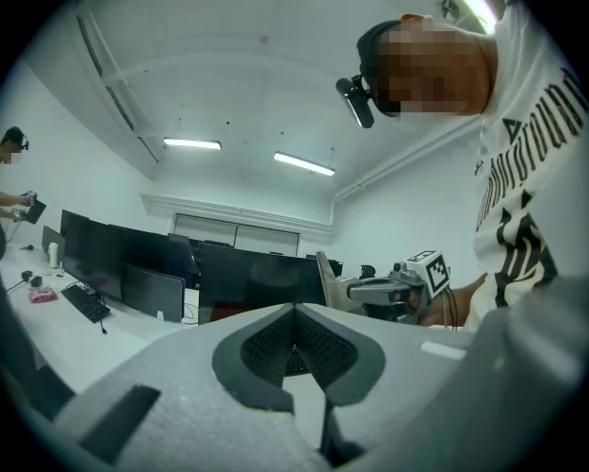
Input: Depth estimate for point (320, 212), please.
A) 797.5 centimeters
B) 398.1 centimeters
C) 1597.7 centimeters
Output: B
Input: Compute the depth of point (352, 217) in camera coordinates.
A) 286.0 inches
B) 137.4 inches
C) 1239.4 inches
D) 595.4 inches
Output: B
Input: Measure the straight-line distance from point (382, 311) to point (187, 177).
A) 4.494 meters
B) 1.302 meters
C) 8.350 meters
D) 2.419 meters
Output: A
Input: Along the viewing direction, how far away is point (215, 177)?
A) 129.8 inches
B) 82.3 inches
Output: A
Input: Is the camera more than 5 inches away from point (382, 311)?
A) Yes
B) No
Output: A
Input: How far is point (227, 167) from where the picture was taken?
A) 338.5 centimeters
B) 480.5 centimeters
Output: A
